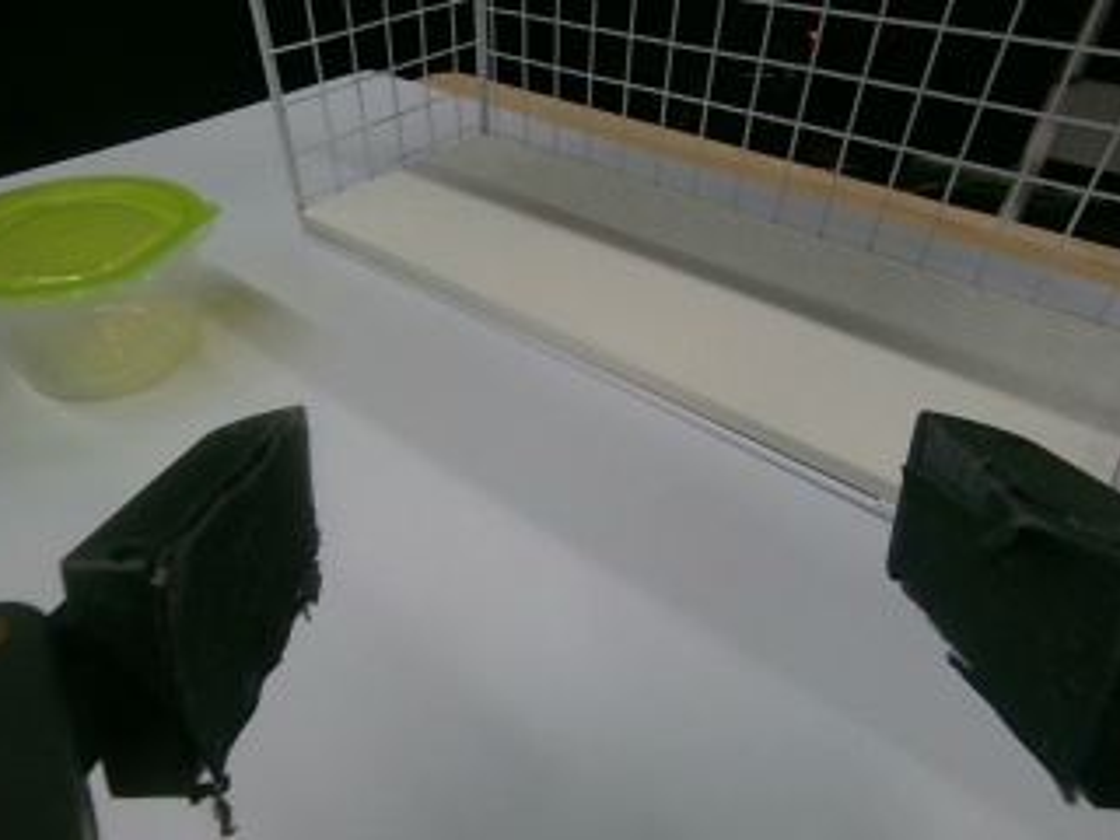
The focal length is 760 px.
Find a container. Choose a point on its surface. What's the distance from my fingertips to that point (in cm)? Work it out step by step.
Where the fingertips would meet: at (587, 463), depth ≈ 11.2 cm
Container: at (92, 313), depth ≈ 29.3 cm
Ahead = object depth - fingertip depth = 29.3 - 11.2 = 18.1 cm
Right of the fingertips ≈ -17.7 cm
Down from the fingertips ≈ -4.7 cm
Distance = √(ahead² + right² + down²) = √(18.1² + (-17.7)² + (-4.7)²) = 25.7 cm
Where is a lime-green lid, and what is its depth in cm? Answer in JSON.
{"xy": [61, 236], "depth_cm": 32.0}
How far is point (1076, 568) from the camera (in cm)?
6.7
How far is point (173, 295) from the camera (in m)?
0.317
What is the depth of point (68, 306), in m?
0.283
